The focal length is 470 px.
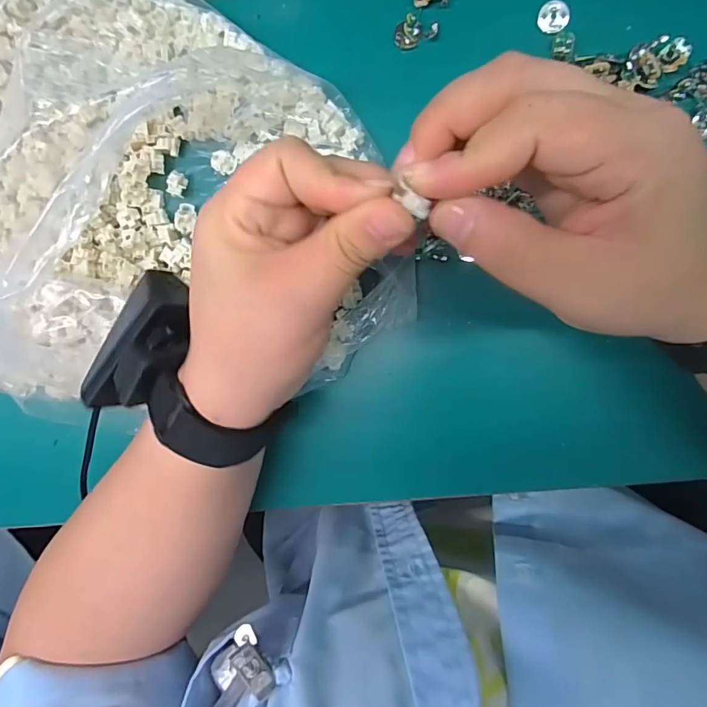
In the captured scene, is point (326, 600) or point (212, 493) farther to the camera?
point (326, 600)

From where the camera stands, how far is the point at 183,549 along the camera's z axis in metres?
0.23

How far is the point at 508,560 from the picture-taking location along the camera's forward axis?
254mm

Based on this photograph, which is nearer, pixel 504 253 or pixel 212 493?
pixel 504 253

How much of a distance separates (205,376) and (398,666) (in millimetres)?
153

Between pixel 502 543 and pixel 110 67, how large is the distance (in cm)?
34.9

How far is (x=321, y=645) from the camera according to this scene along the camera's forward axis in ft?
0.77

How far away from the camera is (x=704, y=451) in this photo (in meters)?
0.26

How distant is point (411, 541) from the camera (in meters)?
0.29

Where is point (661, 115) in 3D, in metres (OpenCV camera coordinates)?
(0.084, -0.066, 0.126)

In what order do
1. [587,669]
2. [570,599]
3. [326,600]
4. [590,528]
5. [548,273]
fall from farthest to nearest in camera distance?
[590,528], [326,600], [570,599], [587,669], [548,273]

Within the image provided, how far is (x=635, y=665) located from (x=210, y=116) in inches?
12.88

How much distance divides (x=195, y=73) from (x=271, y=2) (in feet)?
0.20

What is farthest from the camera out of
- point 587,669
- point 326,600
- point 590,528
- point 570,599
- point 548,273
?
point 590,528

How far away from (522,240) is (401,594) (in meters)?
0.19

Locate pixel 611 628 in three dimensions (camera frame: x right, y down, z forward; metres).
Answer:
(0.110, 0.116, 0.217)

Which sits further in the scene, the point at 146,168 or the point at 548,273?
the point at 146,168

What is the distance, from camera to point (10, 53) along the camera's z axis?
0.797 feet

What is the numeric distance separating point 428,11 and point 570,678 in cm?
32.3

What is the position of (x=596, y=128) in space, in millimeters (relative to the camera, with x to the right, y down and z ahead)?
(66, -62, 125)

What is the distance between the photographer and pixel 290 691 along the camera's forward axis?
0.712 feet

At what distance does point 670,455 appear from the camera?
0.27 m

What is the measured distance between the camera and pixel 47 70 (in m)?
0.25
